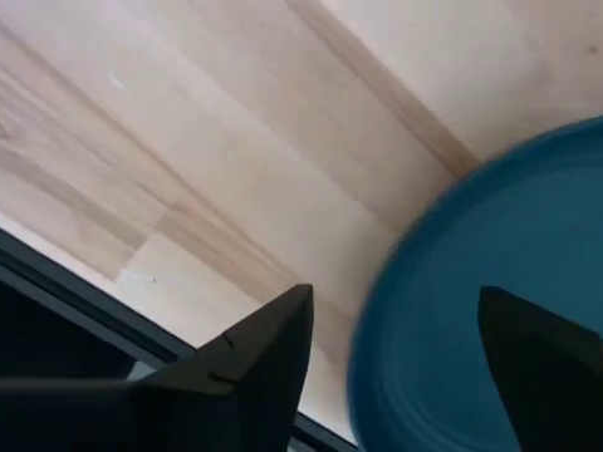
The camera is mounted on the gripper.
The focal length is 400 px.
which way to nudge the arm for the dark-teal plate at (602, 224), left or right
right
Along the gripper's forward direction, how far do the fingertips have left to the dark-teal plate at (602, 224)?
2.5in
